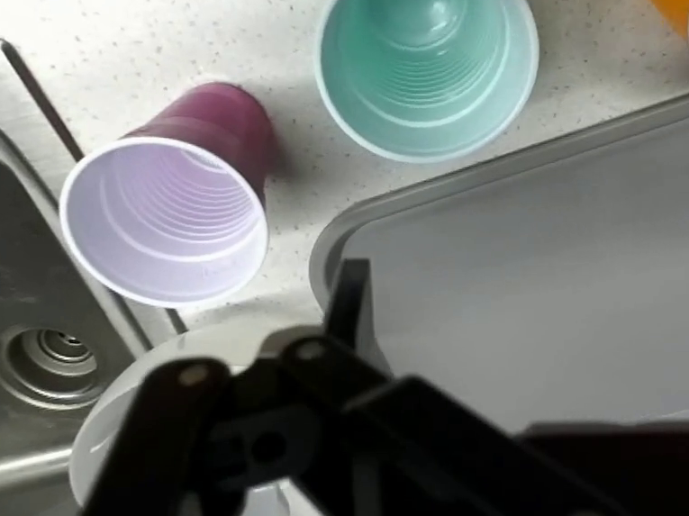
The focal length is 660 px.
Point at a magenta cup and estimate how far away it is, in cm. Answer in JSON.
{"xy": [164, 216], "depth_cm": 35.8}
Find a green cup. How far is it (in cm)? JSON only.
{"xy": [429, 38], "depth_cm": 38.3}
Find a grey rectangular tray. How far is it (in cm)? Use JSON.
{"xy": [548, 254], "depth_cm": 46.2}
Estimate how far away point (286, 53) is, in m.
0.384
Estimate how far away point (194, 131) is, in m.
0.299
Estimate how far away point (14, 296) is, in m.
0.616
